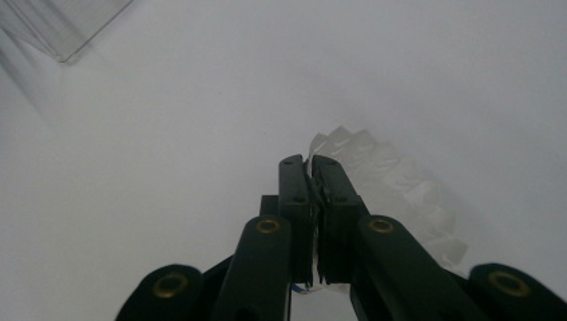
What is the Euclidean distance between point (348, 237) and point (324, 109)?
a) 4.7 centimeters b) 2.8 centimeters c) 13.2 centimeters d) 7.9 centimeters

c

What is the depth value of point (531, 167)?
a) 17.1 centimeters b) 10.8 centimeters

a

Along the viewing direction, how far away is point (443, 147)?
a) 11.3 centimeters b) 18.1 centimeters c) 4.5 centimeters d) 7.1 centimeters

b

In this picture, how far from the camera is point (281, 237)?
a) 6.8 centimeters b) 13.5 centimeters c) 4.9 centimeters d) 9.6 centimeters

a

